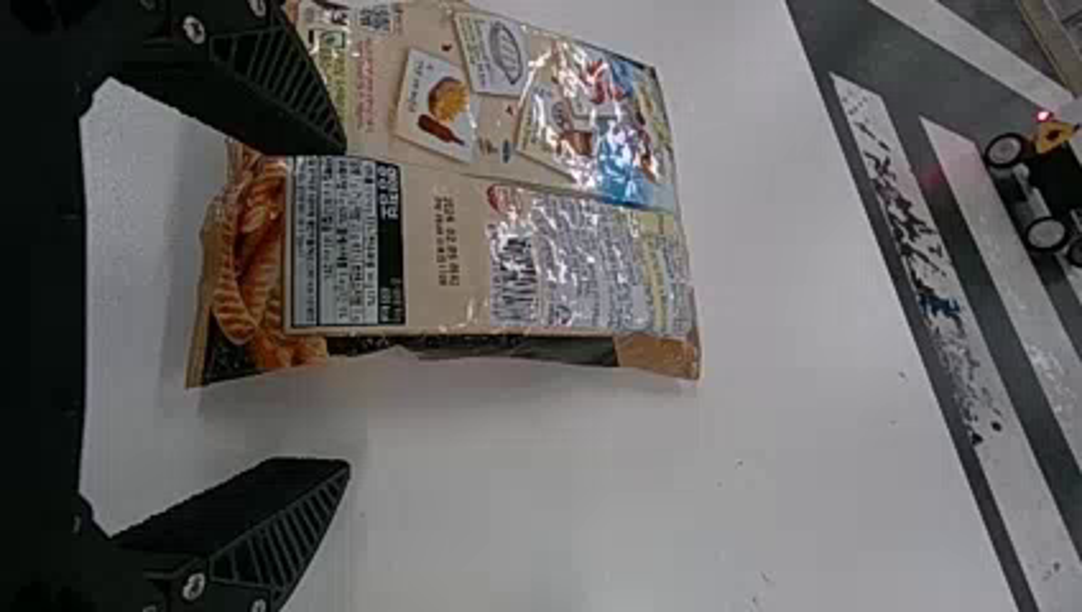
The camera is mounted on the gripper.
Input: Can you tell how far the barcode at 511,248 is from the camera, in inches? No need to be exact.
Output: 8in
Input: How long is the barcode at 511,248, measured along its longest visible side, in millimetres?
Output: 34mm
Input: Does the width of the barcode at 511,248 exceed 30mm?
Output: no
